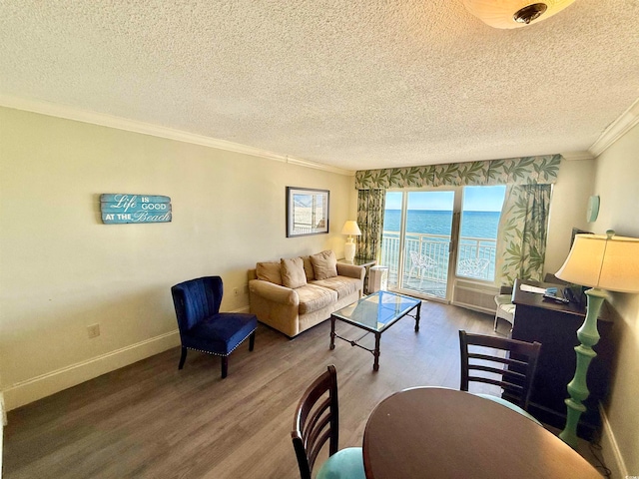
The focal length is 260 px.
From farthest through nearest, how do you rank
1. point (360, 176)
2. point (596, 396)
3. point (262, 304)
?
point (360, 176) > point (262, 304) > point (596, 396)

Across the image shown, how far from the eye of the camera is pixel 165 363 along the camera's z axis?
253 centimetres

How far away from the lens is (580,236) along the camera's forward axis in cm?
147

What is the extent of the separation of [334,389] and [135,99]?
7.59 ft

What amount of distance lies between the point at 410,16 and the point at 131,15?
1.11 m

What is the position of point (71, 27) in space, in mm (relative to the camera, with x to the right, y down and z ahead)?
(-1072, -917, 1103)

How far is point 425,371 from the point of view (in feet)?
8.18

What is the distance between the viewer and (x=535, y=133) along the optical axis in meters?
2.38

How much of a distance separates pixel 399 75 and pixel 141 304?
116 inches

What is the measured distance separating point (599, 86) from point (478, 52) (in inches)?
36.5

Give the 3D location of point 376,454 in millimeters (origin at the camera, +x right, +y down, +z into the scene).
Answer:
(203, 762, 904)

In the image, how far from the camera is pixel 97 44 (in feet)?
3.99

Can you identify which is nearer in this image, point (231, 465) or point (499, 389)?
point (231, 465)

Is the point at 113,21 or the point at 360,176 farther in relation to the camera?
the point at 360,176

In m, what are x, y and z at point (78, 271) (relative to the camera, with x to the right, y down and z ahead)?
(-2.06, 0.28, 2.18)

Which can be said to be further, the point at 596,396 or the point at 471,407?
the point at 596,396

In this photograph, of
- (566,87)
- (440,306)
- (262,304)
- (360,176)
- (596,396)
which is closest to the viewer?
(566,87)

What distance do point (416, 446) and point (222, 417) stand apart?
1568 millimetres

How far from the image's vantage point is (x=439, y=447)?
0.94 meters

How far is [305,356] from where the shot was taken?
2709mm

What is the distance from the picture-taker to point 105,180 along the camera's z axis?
2.25m

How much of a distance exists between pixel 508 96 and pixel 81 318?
3.72 meters

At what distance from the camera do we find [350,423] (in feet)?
6.19
